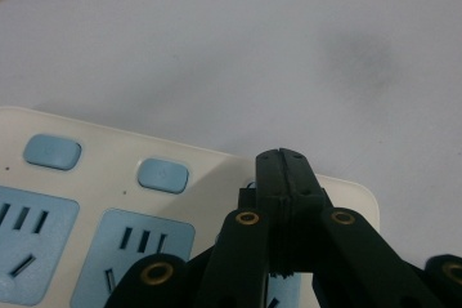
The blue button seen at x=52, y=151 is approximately 1.2cm in width.
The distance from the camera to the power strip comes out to 10.6cm.
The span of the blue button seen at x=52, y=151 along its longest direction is 1.9cm.
